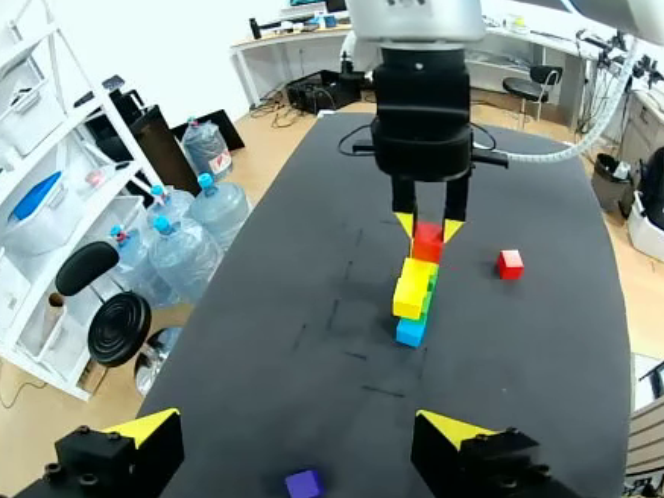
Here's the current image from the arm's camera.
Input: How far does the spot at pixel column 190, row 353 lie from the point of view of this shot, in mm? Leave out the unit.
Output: 412
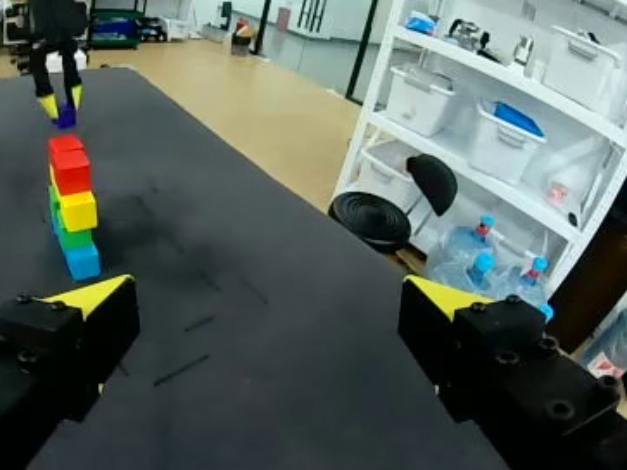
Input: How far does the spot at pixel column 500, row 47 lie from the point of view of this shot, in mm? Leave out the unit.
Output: 1427
